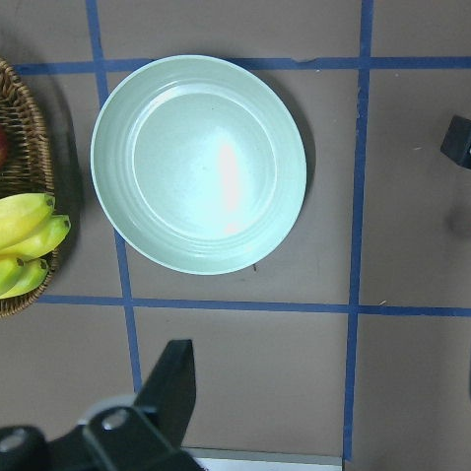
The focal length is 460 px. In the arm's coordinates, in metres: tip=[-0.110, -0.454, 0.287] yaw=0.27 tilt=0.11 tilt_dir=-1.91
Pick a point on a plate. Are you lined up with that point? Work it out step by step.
Plate: pixel (199, 160)
Spot straight below the gripper: (335, 188)
Offset right in the picture ≈ -0.126 m
Offset up in the picture ≈ 0.029 m
Picture right, in the arm's axes = (cos(yaw), sin(yaw)) = (cos(0.27), sin(0.27)) = (0.964, 0.267)
Picture up, in the arm's axes = (-sin(yaw), cos(yaw)) = (-0.267, 0.964)
Move = offset right × picture right + offset up × picture up = -0.126 × (0.964, 0.267) + 0.029 × (-0.267, 0.964) = (-0.129, -0.006) m
Target = tip + move = (-0.110, -0.454) + (-0.129, -0.006) = (-0.239, -0.460) m
Length of the move = √((-0.129)² + (-0.006)²) = 0.129 m
Lined up (within 0.02 m)? 0.129 ≥ 0.02, so no
